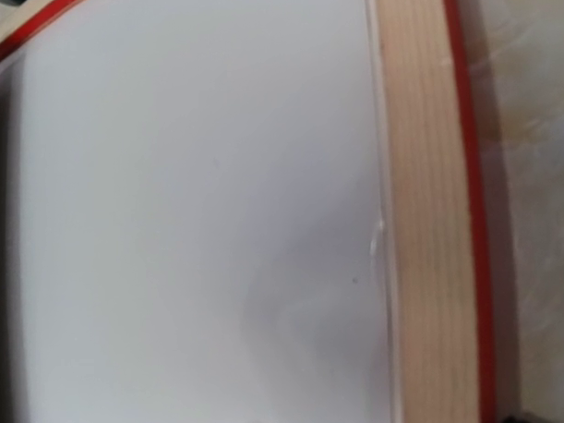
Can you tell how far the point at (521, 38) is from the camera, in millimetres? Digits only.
102
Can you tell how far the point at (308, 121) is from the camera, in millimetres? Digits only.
138
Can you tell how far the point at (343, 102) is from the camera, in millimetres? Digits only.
132
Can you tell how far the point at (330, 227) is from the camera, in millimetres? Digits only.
128
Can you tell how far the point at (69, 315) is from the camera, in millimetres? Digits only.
189
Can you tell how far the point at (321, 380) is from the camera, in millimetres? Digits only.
124
